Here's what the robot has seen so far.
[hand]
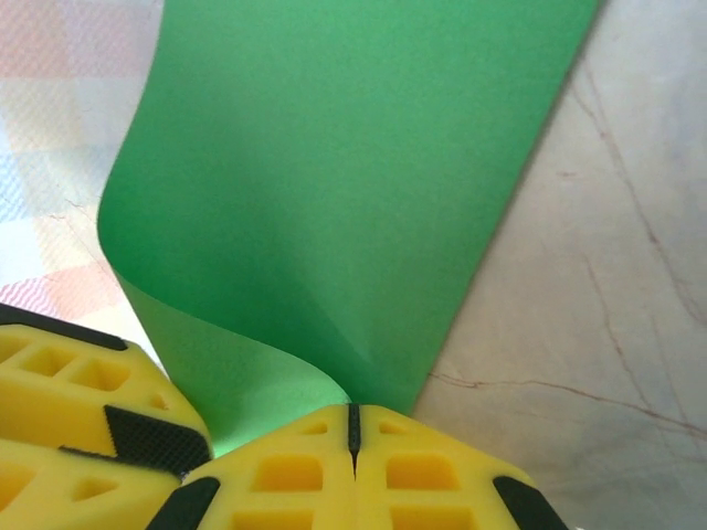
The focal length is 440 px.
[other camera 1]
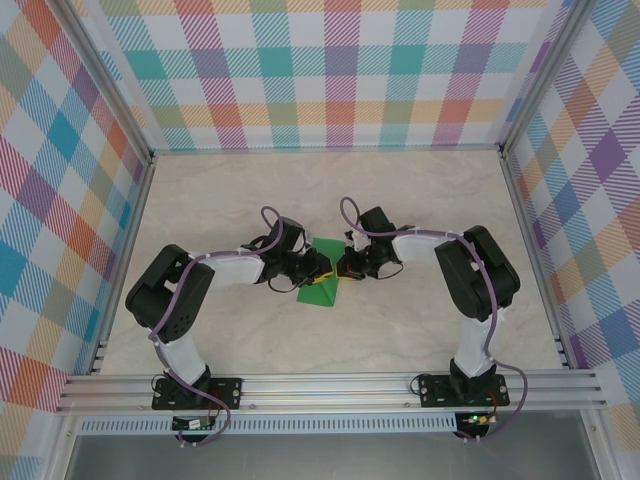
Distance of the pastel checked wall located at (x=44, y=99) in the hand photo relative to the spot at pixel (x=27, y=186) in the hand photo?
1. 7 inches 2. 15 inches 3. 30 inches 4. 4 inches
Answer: 4. 4 inches
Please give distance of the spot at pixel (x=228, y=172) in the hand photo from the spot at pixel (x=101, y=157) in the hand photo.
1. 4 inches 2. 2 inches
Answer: 1. 4 inches
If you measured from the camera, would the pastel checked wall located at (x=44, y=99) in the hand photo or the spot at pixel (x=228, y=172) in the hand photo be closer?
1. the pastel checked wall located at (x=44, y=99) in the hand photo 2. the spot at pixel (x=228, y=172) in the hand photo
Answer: 2. the spot at pixel (x=228, y=172) in the hand photo
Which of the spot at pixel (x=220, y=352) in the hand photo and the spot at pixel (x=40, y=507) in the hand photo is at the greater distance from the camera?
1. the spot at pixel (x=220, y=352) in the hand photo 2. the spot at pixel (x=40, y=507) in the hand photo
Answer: 1. the spot at pixel (x=220, y=352) in the hand photo
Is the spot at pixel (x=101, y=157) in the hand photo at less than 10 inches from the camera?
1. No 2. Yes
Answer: 2. Yes
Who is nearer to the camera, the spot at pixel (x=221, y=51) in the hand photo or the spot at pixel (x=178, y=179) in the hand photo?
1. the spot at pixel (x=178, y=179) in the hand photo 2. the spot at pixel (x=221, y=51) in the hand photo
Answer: 2. the spot at pixel (x=221, y=51) in the hand photo
